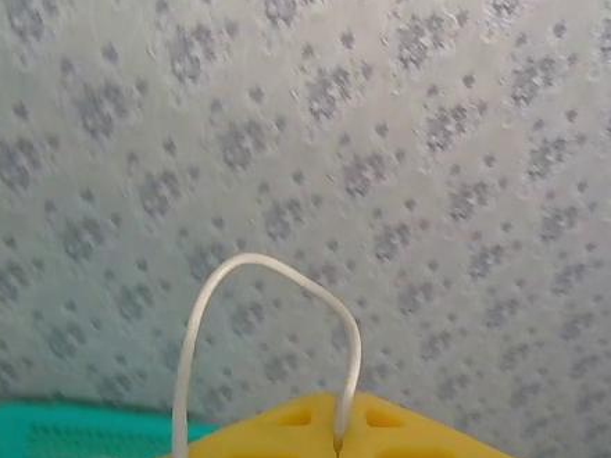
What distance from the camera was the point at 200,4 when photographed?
408 millimetres

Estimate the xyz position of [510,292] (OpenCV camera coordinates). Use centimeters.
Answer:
(23.6, 7.3, 61.9)

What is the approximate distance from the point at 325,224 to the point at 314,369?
0.669 feet

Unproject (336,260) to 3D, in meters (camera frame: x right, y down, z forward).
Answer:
(0.032, 0.032, 0.559)

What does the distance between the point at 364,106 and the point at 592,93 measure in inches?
8.56

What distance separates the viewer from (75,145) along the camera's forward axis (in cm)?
45.6

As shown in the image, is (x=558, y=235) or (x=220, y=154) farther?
(x=558, y=235)

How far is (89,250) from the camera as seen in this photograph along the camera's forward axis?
1.687ft

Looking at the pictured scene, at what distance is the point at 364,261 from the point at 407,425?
0.490m

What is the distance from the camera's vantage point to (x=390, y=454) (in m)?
0.071

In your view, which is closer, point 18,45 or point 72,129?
point 18,45

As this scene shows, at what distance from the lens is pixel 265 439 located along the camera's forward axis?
0.244 feet

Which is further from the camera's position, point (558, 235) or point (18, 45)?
point (558, 235)

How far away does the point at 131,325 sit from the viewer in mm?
570

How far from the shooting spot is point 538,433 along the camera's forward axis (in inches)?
31.07

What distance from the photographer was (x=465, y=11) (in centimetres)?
43.6

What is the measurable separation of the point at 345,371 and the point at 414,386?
10.2cm
